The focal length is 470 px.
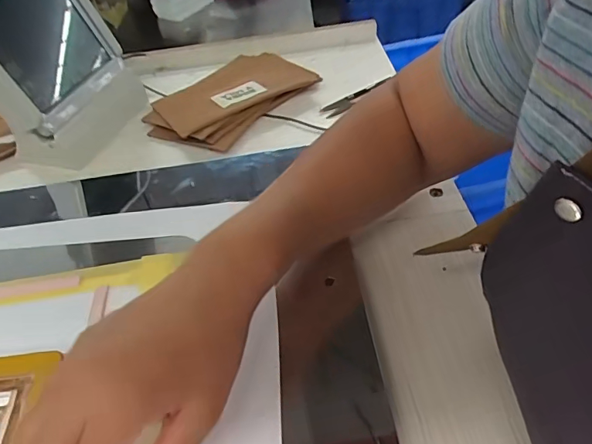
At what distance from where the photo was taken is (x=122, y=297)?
369 mm

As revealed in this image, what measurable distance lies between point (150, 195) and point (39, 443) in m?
0.255

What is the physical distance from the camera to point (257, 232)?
0.274 meters

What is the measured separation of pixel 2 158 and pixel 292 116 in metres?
0.336

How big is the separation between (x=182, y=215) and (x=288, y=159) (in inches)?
4.58

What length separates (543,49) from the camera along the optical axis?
0.760ft

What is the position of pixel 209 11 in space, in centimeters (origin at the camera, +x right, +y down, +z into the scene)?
(-29.9, -72.7, 162.5)

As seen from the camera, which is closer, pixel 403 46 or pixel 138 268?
pixel 138 268

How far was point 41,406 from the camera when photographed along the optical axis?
0.236m

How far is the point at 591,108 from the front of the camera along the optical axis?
0.711 ft

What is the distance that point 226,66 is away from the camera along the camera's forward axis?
2.096 feet

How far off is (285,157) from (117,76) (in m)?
0.255

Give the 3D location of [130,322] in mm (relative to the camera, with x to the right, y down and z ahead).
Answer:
(-85, 51, 239)

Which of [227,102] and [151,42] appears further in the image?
[151,42]

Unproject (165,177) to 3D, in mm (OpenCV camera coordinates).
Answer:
(-128, -44, 461)

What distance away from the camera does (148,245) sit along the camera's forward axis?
398 mm

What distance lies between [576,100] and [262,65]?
453 mm

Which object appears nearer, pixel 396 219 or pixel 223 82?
pixel 396 219

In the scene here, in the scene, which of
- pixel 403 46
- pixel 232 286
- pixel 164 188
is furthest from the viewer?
pixel 403 46

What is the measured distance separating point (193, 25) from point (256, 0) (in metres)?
0.245

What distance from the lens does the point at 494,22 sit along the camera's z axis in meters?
0.276

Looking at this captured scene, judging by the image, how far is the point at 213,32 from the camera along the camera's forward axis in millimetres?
1711

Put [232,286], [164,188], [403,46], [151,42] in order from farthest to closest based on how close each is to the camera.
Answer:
[151,42]
[403,46]
[164,188]
[232,286]
